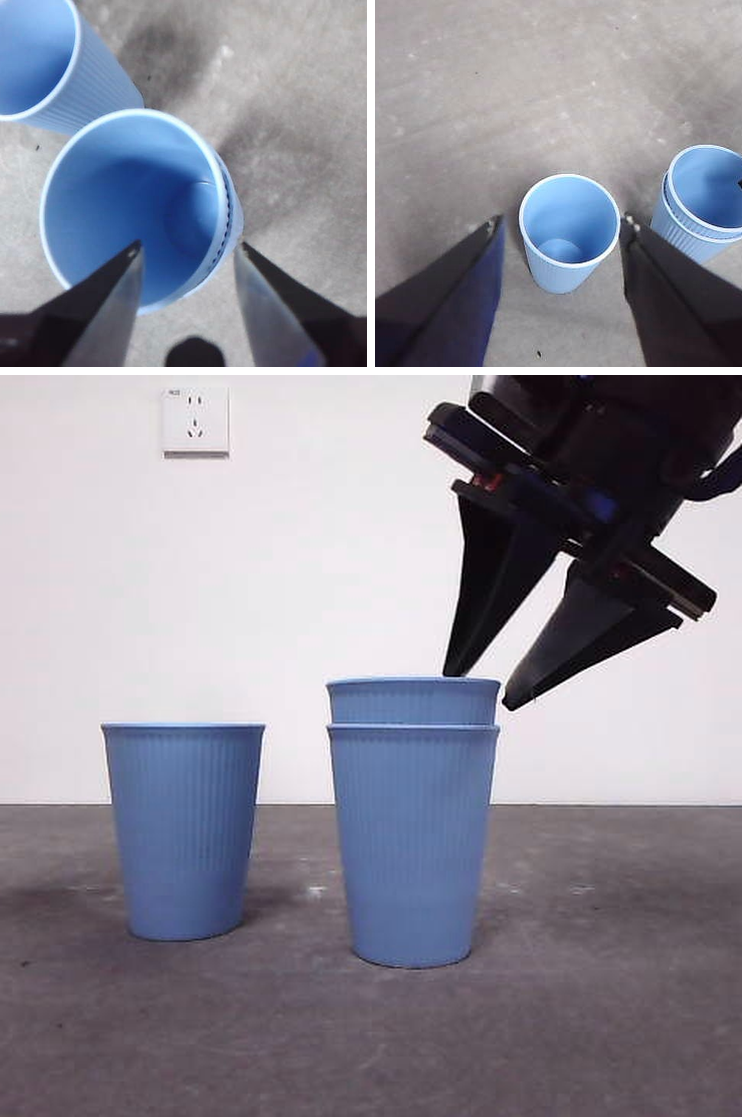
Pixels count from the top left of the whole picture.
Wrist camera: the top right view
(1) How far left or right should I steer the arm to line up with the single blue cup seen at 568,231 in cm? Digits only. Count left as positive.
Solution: -0.4
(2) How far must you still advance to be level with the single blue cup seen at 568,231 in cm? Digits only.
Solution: 29.2
